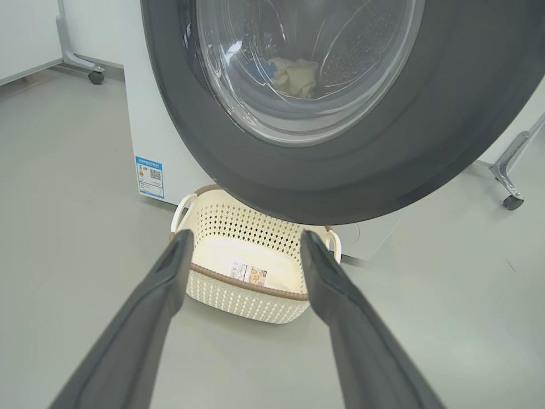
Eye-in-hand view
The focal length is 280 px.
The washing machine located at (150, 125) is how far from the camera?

0.542 meters

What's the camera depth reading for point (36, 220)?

0.584 meters

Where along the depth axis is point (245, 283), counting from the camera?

0.425 meters

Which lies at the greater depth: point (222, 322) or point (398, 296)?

point (398, 296)

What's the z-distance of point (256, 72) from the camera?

0.487 meters

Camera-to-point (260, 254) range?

0.659 meters

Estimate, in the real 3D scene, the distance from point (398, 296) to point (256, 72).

0.576 meters

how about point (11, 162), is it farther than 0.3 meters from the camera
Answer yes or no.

yes

